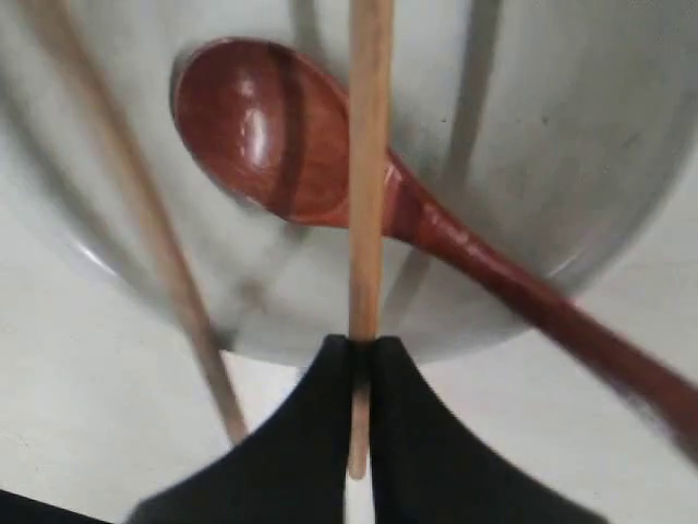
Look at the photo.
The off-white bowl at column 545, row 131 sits 6 inches from the camera.
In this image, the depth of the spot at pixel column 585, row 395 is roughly 6 inches.
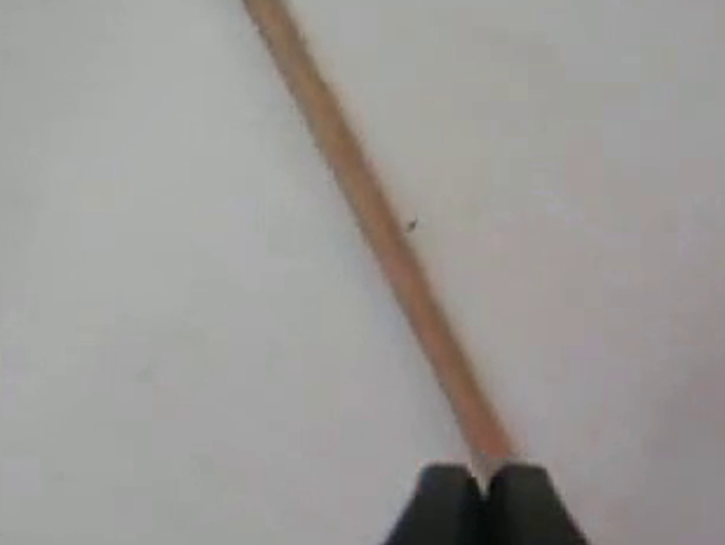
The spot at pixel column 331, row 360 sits 10 inches from the camera.
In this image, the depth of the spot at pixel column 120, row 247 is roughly 10 inches.
